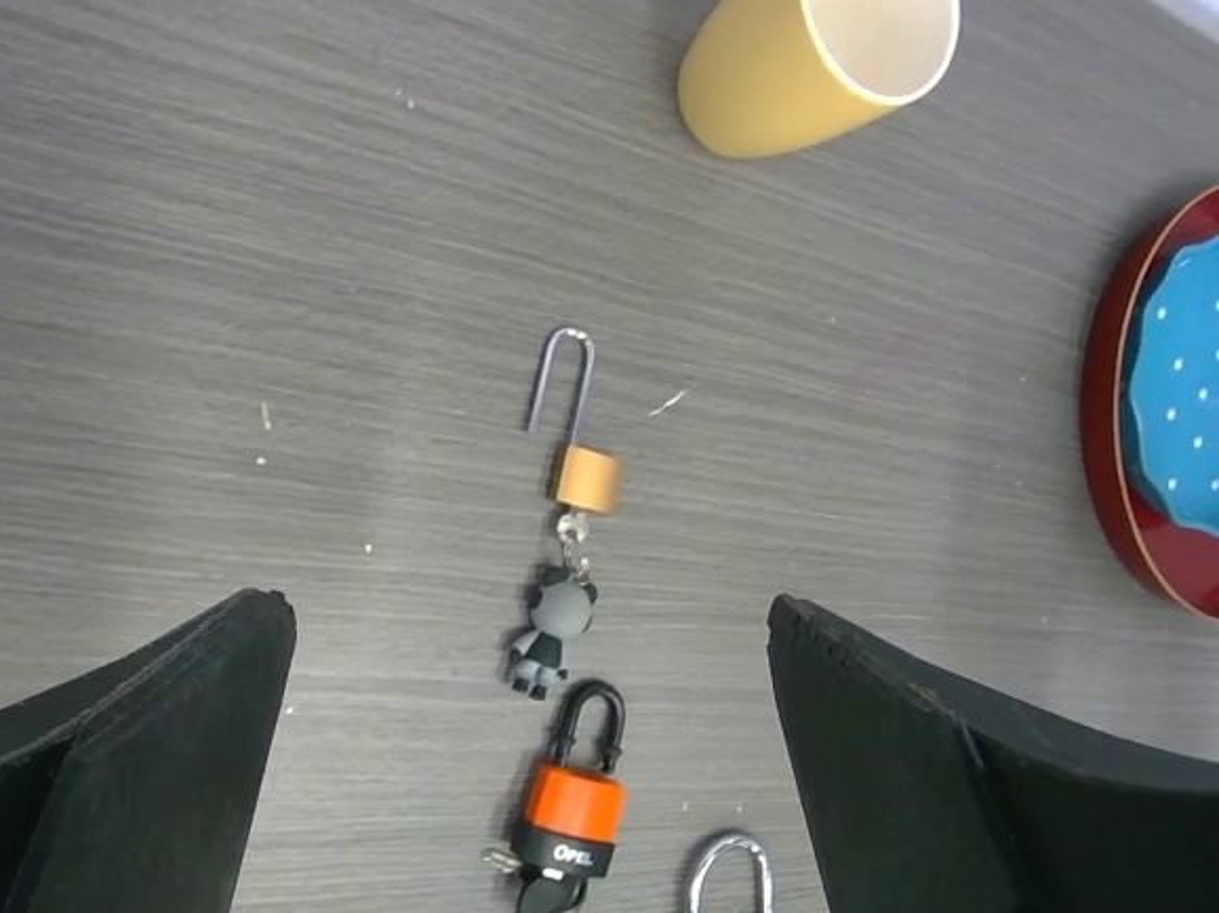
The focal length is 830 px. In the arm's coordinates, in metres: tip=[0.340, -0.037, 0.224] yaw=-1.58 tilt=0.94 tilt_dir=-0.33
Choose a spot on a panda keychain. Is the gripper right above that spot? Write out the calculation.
Panda keychain: pixel (561, 602)
Spot straight below the gripper: (330, 543)
Error right in the picture ≈ 0.098 m
Error up in the picture ≈ -0.028 m
Picture right, in the arm's axes = (cos(yaw), sin(yaw)) = (cos(-1.58), sin(-1.58)) = (-0.009, -1.000)
Picture up, in the arm's axes = (-sin(yaw), cos(yaw)) = (1.000, -0.009)
Move = error right · picture right + error up · picture up = 0.098 · (-0.009, -1.000) + (-0.028) · (1.000, -0.009) = (-0.029, -0.098) m
Target = tip + move = (0.340, -0.037) + (-0.029, -0.098) = (0.311, -0.135) m
Distance to move = √((-0.029)² + (-0.098)²) = 0.102 m
Lined up (within 0.02 m)? 0.102 ≥ 0.02, so no
